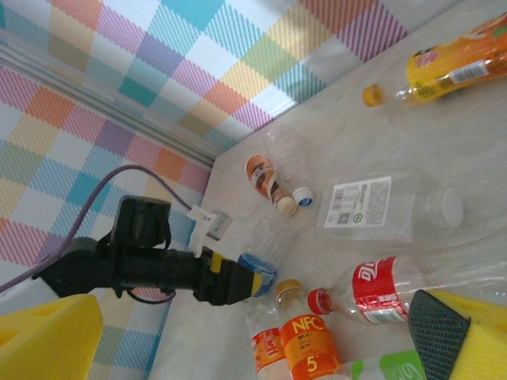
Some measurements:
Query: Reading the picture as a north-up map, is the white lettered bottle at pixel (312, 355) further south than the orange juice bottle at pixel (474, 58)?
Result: yes
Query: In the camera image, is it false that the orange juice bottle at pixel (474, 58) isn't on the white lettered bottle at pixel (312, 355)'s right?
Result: yes
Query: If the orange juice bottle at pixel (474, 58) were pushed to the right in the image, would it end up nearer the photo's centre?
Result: no
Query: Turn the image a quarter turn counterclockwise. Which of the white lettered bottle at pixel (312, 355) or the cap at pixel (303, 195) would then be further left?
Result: the cap
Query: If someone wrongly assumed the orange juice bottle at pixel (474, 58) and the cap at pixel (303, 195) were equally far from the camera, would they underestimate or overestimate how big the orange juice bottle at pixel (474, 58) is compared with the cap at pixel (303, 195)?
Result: overestimate
